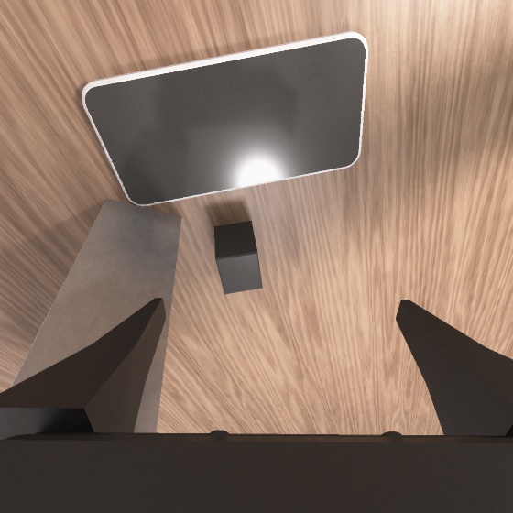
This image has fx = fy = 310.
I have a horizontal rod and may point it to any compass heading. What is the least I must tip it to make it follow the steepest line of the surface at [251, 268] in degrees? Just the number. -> 0
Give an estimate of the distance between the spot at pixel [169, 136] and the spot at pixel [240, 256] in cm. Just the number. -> 7.9
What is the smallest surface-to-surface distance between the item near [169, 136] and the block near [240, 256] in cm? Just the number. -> 2.8
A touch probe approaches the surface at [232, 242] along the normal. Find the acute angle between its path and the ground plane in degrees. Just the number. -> 0
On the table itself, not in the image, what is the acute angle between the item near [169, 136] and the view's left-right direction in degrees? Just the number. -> 8
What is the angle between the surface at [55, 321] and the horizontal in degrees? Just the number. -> 90
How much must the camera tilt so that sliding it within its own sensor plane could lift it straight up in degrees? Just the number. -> 50
